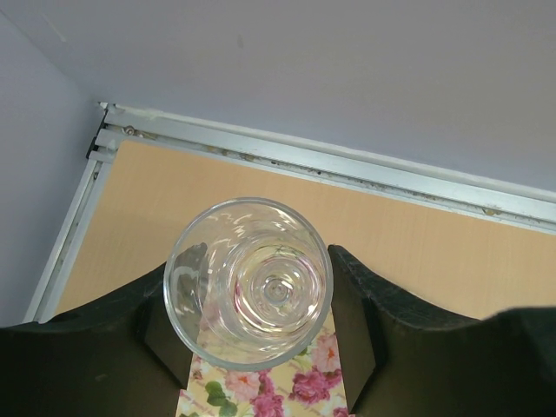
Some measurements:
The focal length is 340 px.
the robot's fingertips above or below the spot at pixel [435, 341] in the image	above
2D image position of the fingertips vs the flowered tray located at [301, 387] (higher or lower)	higher
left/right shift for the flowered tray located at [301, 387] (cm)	right: 2.5
